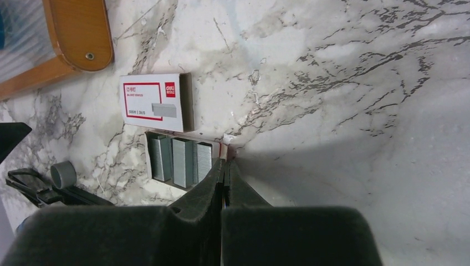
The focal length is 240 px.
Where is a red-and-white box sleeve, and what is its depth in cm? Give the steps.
Position in the image: (155, 102)
Edge pixels: (156, 73), (156, 128)
Size in the image = 128 - 73 = 55 px
True size ≈ 3.9 cm
Depth = focal length × true size / size in the image = 240 × 3.9 / 55 = 17.0 cm
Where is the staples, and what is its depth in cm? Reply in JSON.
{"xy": [180, 160], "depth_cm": 17.5}
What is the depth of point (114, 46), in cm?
20.2
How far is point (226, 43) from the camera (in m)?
0.141
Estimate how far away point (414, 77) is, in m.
0.096
